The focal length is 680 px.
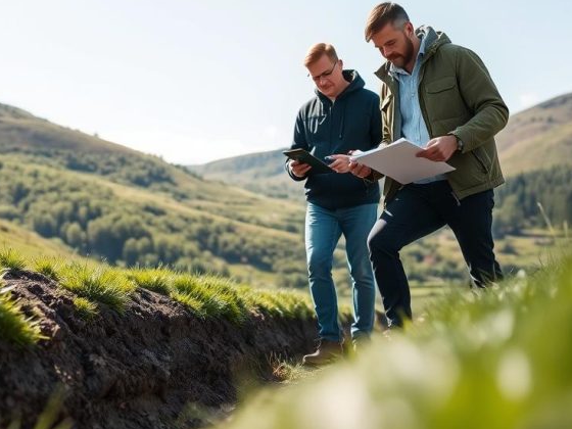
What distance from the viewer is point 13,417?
13.7 ft

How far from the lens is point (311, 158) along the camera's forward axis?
7827 millimetres

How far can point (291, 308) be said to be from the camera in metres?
12.4

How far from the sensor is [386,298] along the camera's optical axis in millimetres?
7075

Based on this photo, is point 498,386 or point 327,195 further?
point 327,195

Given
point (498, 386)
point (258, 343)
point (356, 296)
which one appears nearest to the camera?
point (498, 386)

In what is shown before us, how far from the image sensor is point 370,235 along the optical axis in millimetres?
7060

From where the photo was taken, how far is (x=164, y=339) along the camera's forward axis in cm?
728

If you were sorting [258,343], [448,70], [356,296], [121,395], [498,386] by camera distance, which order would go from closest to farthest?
[498,386]
[121,395]
[448,70]
[356,296]
[258,343]

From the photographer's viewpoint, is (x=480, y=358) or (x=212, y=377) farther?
(x=212, y=377)

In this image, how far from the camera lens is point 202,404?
677cm

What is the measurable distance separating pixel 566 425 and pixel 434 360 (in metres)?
0.44

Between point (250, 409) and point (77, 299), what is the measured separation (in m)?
3.89

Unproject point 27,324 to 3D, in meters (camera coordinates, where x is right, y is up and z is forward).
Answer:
(-1.83, -0.78, 4.71)

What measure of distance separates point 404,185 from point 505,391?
578cm

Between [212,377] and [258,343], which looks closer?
[212,377]

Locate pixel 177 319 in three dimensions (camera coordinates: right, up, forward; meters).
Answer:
(-1.25, -1.20, 7.78)

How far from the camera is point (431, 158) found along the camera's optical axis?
6.27 meters

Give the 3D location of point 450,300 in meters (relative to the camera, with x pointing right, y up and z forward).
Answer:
(1.04, -0.55, 4.41)

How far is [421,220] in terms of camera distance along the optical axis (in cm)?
692

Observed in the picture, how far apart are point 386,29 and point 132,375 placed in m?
4.04

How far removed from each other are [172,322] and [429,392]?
6350mm

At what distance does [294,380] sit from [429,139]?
2890 millimetres
